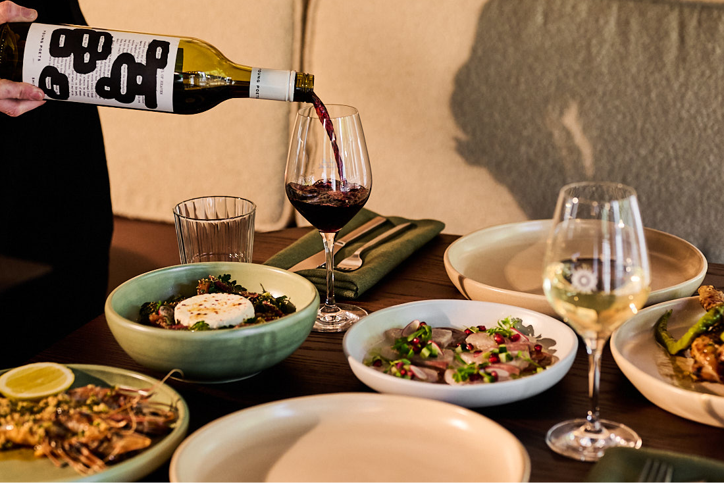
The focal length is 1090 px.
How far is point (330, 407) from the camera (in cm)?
85.2
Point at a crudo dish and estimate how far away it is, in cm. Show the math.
Location: (462, 322)
Edge pixels: (342, 345), (574, 354)
Size in the image = √((574 - 342)² + (354 - 345)²) = 232 px
Actual size ≈ 20.2 cm
Depth = focal length · actual size / size in the image = 1090 · 20.2 / 232 = 94.9 cm
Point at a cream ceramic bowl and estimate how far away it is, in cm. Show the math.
Location: (522, 265)
Edge pixels: (443, 260), (704, 267)
Size in the image = √((704 - 443)² + (267 - 260)²) = 261 px
Actual size ≈ 28.8 cm
Depth = focal length · actual size / size in the image = 1090 · 28.8 / 261 = 120.3 cm
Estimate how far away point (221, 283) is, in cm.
101.6
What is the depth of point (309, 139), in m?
1.04
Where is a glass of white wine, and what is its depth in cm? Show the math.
Location: (595, 295)
Edge pixels: (588, 460), (599, 184)
Size in the image = √((599 - 588)² + (460 - 184)²) = 276 px
Actual size ≈ 20.4 cm
Depth = focal length · actual size / size in the image = 1090 · 20.4 / 276 = 80.6 cm
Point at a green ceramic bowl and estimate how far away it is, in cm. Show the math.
Location: (218, 343)
Edge pixels: (109, 325), (313, 319)
Size in the image = √((313 - 109)² + (325 - 319)²) = 204 px
Actual size ≈ 16.9 cm
Depth = focal length · actual size / size in the image = 1090 · 16.9 / 204 = 90.3 cm
